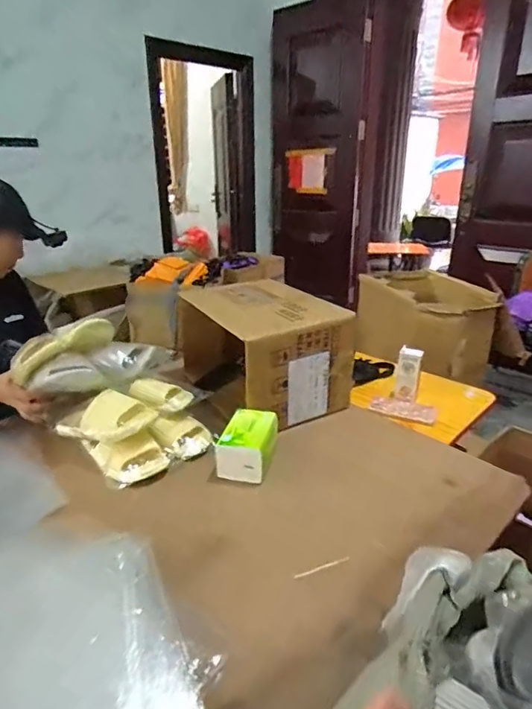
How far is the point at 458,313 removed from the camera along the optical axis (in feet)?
5.892

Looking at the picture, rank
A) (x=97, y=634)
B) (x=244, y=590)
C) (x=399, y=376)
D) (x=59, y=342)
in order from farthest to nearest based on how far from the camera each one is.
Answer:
(x=399, y=376)
(x=59, y=342)
(x=244, y=590)
(x=97, y=634)

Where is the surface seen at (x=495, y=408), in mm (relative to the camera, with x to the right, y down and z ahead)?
(1036, 244, 2047)

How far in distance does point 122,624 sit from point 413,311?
62.51 inches

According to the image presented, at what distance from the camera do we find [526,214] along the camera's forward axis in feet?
7.421

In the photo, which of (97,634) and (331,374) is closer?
(97,634)

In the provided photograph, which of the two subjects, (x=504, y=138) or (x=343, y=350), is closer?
(x=343, y=350)

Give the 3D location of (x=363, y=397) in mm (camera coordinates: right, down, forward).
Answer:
(246, 108, 1141)

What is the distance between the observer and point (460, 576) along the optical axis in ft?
1.704

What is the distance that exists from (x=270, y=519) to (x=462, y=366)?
1358 mm

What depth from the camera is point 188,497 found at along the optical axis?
82.7cm

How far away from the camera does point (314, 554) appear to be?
695mm

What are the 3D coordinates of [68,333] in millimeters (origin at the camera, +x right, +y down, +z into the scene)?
(-401, -43, 919)

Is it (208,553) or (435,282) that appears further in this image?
(435,282)

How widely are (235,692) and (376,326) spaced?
1.590 m

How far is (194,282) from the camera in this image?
1.977 metres

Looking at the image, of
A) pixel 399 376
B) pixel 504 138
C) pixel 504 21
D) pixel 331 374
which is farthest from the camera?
pixel 504 138

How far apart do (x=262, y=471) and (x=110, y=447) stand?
284 millimetres

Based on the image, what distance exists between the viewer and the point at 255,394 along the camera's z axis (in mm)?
920

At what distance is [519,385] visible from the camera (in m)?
2.018

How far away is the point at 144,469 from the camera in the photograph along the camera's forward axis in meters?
0.856

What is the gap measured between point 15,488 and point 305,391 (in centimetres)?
60.0

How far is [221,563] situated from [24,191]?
7.698 feet
